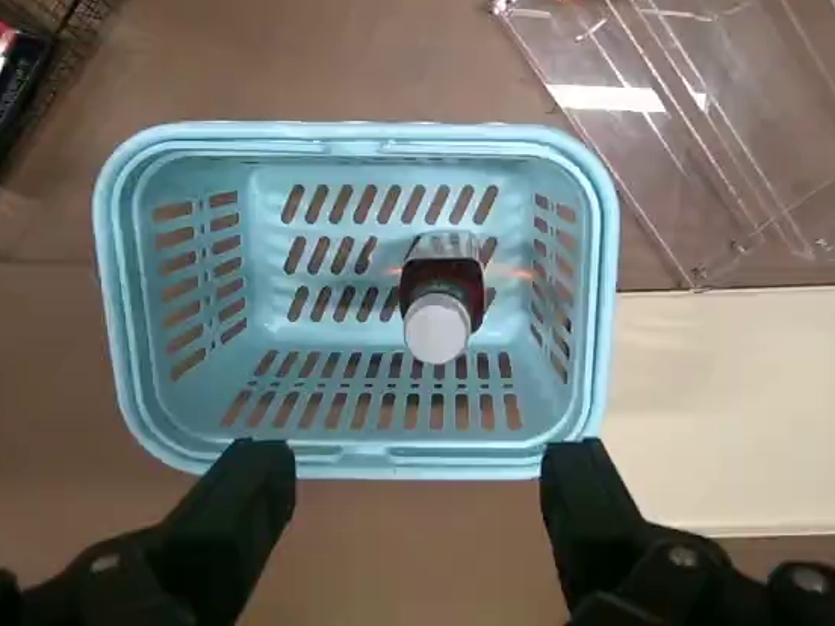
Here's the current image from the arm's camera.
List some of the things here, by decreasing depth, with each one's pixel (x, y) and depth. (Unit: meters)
1. light blue plastic basket: [248, 271], 0.533 m
2. bottle with white cap: [442, 277], 0.398 m

